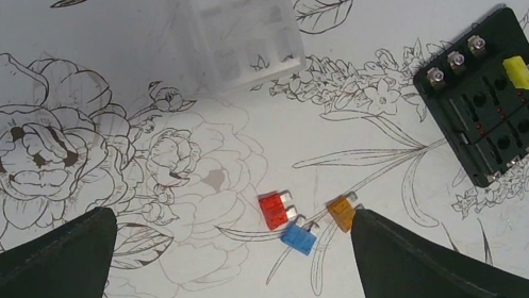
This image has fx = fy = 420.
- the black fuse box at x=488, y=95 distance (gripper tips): 175 mm
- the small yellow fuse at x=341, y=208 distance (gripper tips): 118 mm
